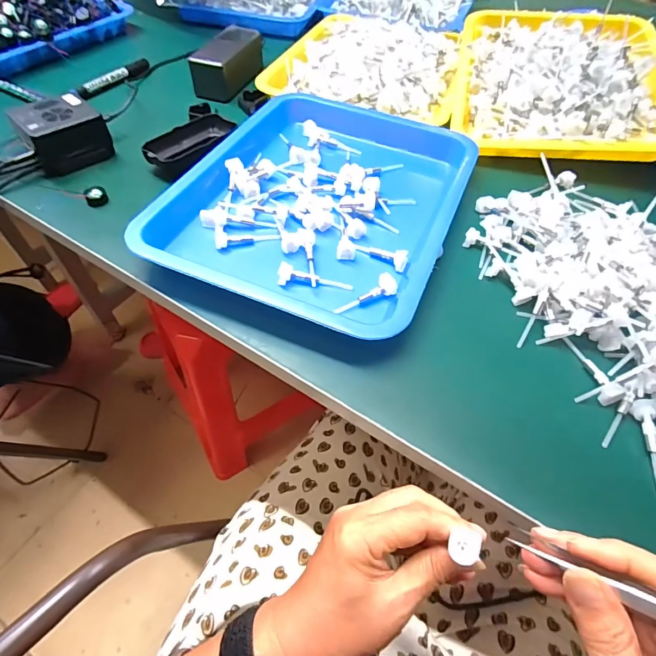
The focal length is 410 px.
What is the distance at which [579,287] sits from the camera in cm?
35.1

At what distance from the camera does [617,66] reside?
0.496m

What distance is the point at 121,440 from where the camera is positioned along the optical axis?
1.067 meters

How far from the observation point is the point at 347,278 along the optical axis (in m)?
0.378

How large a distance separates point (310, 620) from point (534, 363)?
251mm

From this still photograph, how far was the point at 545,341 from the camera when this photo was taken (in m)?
0.346

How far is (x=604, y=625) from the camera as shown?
0.183m

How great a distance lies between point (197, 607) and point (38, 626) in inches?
5.61

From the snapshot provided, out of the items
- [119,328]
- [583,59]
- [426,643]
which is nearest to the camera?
[426,643]

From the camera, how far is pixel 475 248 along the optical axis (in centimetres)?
41.3

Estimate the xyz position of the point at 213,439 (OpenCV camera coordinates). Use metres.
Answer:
(-0.248, 0.241, 0.892)

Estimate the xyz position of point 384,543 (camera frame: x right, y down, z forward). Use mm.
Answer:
(32, 123, 235)

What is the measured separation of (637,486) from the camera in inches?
11.06

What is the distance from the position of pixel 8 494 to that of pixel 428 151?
1303mm

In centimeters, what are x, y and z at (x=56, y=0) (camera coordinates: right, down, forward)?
(-42.5, -51.3, 64.6)

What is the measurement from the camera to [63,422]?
116.2 centimetres

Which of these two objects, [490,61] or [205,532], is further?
[490,61]

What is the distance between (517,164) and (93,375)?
46.40 inches

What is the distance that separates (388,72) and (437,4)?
1.088 ft

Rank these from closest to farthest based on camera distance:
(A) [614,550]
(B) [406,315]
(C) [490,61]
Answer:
(A) [614,550], (B) [406,315], (C) [490,61]

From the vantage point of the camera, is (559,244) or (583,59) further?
(583,59)

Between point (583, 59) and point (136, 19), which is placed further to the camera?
point (136, 19)

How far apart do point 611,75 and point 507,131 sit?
0.437 ft
